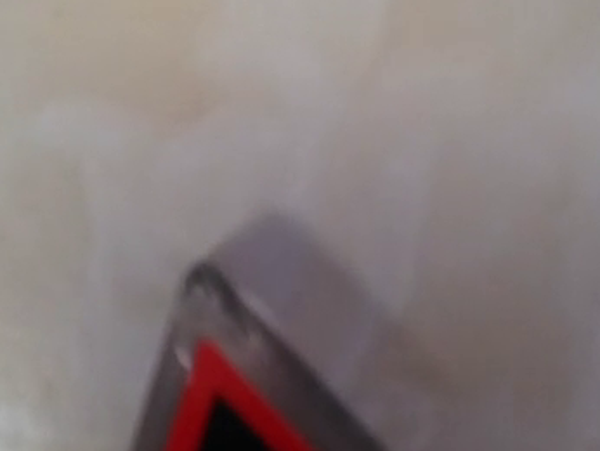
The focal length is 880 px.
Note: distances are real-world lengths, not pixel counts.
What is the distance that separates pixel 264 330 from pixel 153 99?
0.024 metres

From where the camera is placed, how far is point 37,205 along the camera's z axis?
0.273 feet

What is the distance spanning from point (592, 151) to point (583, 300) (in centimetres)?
1.4

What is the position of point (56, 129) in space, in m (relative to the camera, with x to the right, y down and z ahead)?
(-0.023, -0.009, 0.082)

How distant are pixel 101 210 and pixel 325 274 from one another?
0.022 m

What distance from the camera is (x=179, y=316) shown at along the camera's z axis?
0.080 meters

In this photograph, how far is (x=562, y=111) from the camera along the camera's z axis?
0.081m

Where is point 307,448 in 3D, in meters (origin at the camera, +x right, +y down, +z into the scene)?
(0.001, 0.020, 0.078)

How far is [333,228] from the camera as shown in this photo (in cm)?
8.3

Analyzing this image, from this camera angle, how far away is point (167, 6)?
80mm

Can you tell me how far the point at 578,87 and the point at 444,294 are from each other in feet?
0.076

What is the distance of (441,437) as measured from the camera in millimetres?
86

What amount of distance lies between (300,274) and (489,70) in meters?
0.026

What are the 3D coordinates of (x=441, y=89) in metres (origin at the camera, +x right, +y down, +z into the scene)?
(0.013, -0.013, 0.081)

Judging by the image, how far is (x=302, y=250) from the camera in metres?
0.083

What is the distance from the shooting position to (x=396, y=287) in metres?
0.084

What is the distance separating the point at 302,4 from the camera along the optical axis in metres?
0.080
